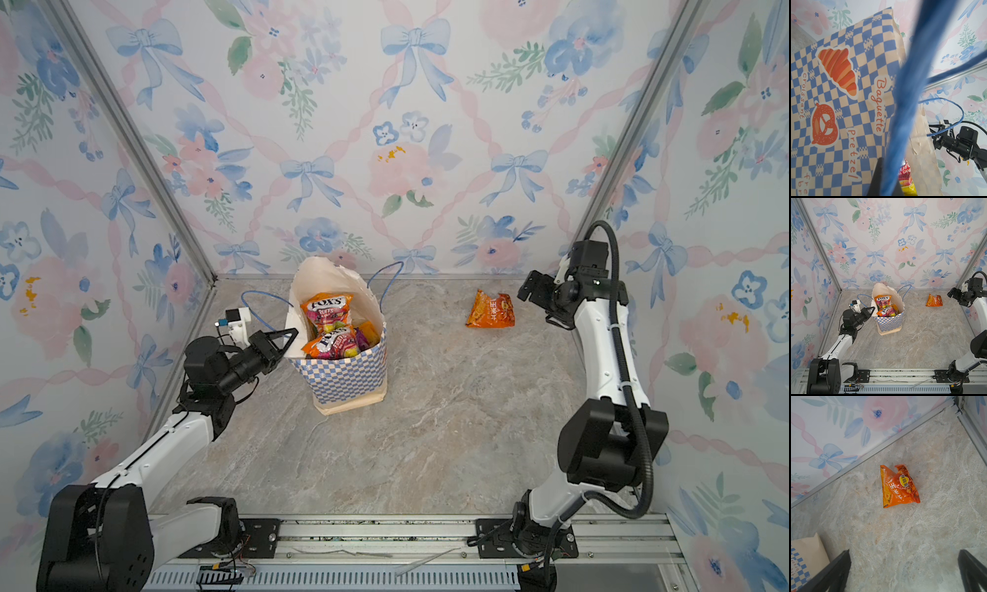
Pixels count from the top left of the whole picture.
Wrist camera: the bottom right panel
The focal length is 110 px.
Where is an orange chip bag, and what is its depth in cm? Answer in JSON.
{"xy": [900, 487], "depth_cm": 29.3}
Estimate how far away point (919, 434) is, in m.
0.372
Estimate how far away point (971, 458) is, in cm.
30.4
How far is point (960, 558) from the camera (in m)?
0.092
